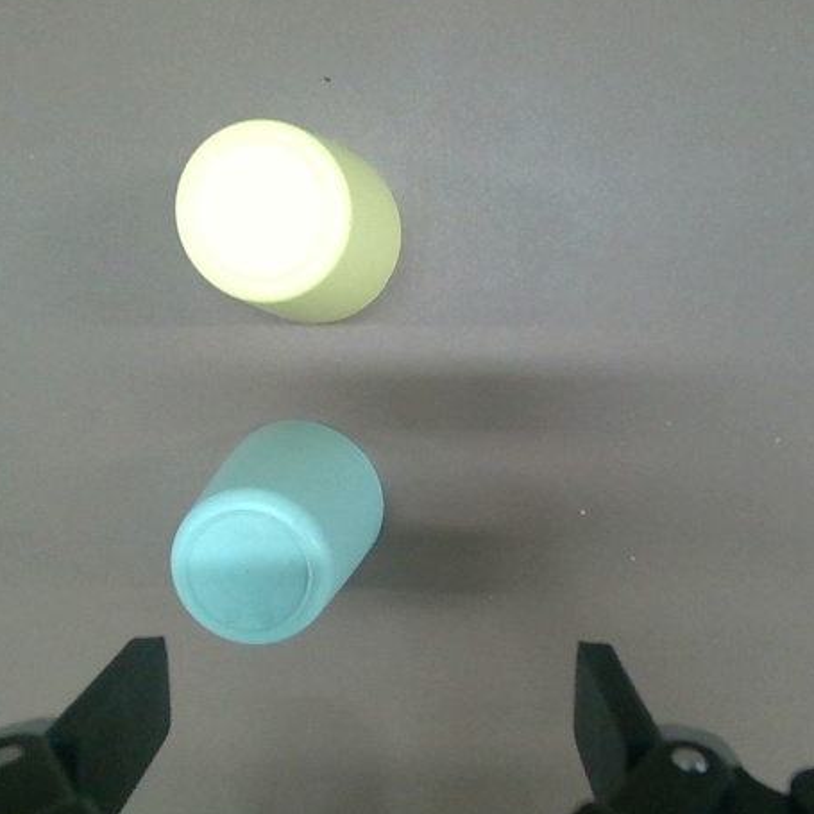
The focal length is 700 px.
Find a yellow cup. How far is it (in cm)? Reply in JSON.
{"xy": [287, 217], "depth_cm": 21.5}
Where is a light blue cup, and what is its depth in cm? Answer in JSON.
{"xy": [287, 519], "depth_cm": 22.9}
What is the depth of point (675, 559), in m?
0.314
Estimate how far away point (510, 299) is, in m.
0.299
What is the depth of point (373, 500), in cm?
30.0
